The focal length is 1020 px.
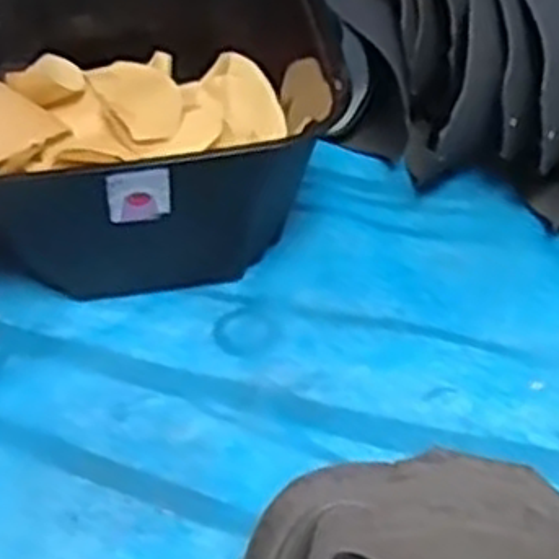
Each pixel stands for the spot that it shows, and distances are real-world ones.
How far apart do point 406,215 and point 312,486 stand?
200mm

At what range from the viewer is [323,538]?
0.335 metres

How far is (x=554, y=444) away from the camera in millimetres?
412

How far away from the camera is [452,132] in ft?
1.560

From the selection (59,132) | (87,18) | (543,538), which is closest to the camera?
(543,538)

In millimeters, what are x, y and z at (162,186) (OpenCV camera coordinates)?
(-48, -38, 411)

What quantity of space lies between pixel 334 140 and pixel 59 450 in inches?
9.20

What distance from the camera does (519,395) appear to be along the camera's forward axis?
430 millimetres

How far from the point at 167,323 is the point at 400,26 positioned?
0.187 m

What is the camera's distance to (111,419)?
0.432 metres

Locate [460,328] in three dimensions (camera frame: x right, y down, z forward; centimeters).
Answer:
(7.8, 2.1, 45.9)

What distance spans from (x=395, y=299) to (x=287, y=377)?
0.065 metres

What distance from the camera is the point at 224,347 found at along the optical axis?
1.502 feet

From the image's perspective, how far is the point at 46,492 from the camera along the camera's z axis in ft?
1.315

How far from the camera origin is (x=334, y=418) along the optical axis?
1.400 feet

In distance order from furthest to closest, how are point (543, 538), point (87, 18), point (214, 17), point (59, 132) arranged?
point (87, 18)
point (214, 17)
point (59, 132)
point (543, 538)

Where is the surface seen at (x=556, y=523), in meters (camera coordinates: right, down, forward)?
(0.092, 0.082, 0.353)

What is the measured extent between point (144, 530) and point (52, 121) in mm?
207

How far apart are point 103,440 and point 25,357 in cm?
6.1

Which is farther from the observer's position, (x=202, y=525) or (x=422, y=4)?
(x=422, y=4)

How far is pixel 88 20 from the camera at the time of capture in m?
0.619

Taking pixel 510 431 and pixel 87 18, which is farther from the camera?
pixel 87 18
